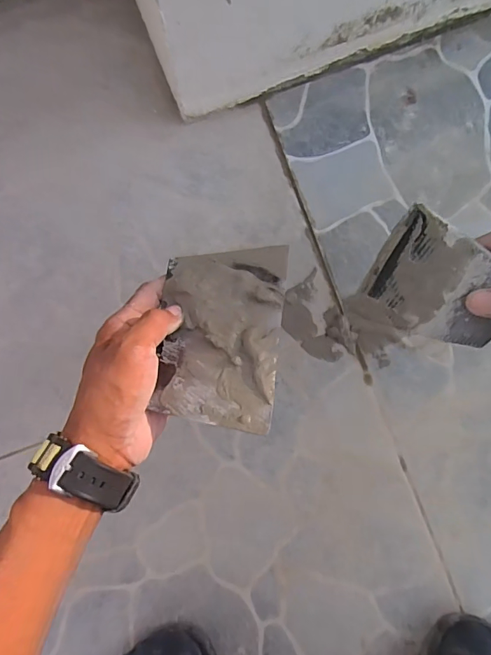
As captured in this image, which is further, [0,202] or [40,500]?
[0,202]

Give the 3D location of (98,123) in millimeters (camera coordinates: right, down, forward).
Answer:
(-146, -204, 439)

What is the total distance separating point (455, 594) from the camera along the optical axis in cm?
42.2

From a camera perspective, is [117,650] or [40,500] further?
[117,650]

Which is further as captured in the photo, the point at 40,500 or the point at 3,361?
the point at 3,361

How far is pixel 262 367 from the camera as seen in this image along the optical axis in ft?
0.951

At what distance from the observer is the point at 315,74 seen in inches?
17.39

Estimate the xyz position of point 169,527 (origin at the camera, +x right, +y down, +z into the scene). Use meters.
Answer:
(-0.073, 0.191, 0.420)

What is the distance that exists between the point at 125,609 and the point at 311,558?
182mm

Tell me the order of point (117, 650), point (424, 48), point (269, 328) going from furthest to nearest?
point (424, 48), point (117, 650), point (269, 328)

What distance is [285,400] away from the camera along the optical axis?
43.7 cm

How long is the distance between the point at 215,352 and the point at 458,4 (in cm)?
41.0

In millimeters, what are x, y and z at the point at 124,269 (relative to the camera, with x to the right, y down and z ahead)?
(-122, -58, 442)

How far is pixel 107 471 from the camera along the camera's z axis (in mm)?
266

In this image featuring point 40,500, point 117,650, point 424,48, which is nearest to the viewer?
point 40,500

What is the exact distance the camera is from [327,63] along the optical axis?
0.434m

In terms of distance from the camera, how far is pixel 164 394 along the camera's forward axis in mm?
301

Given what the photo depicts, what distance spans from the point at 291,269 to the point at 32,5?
37.3cm

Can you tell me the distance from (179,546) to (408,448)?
0.241 metres

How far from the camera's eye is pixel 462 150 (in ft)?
1.467

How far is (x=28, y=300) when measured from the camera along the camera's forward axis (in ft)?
1.435

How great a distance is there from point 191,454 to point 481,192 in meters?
0.393

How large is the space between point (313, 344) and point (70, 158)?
12.01 inches
